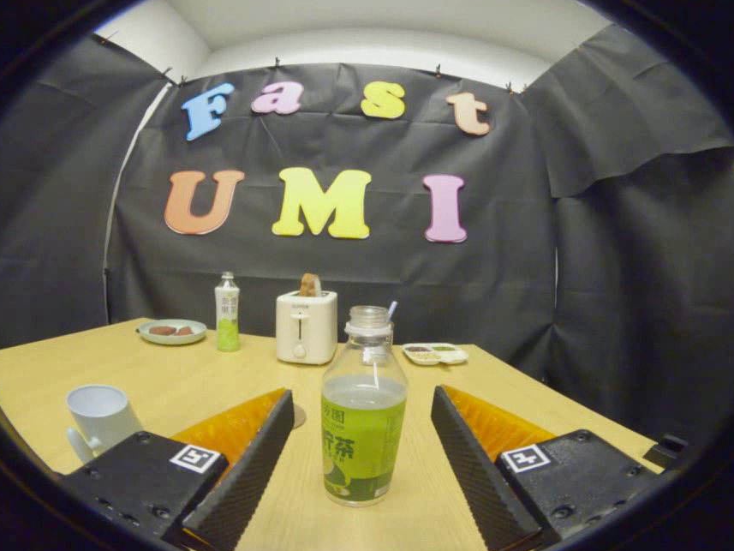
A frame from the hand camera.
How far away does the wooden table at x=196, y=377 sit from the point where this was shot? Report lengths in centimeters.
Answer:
40.8 cm
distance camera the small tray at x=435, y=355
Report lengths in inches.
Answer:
26.0 in
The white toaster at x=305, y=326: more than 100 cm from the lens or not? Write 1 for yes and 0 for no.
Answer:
0
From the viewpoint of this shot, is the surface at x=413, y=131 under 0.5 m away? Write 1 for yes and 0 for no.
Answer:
0
